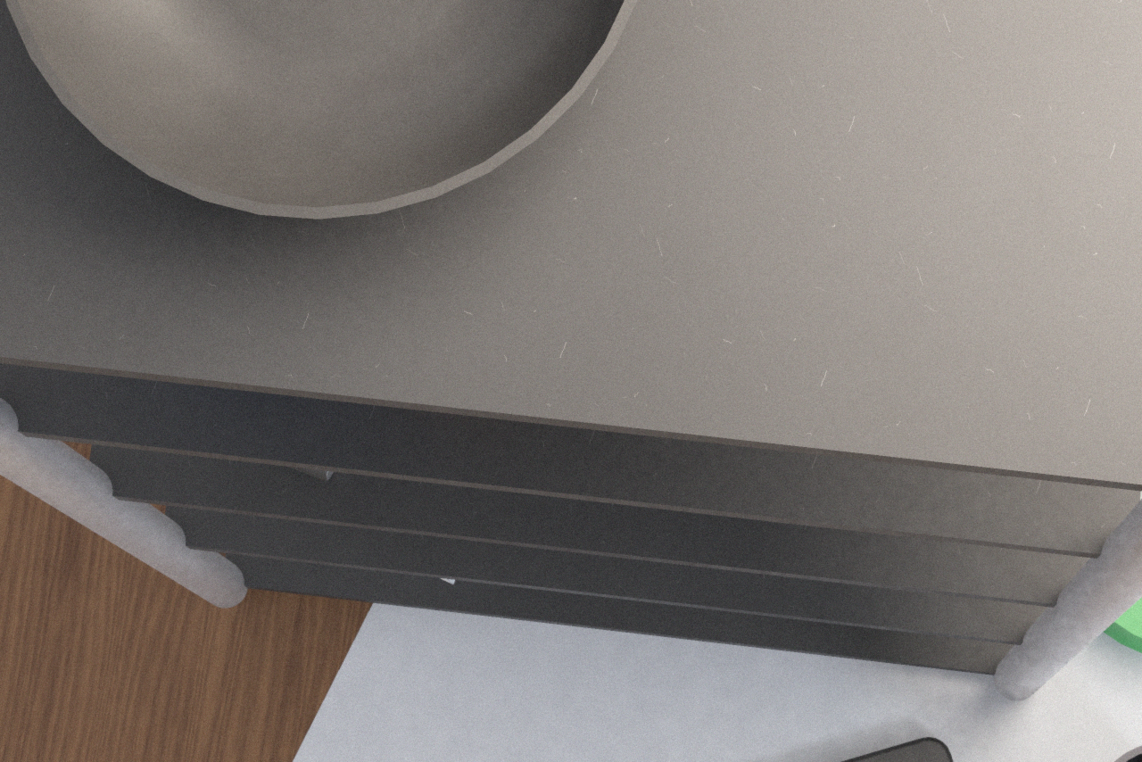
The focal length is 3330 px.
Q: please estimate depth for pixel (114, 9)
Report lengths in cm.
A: 87.4 cm
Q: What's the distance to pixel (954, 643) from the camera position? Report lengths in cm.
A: 145.6 cm
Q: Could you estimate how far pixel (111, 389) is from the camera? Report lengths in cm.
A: 102.8 cm
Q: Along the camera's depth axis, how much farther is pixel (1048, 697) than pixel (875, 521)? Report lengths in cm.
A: 45.3 cm
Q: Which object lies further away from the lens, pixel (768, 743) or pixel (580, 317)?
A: pixel (768, 743)
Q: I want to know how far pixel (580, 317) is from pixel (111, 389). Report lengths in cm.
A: 21.6 cm
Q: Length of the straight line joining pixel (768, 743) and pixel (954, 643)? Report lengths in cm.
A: 9.2 cm
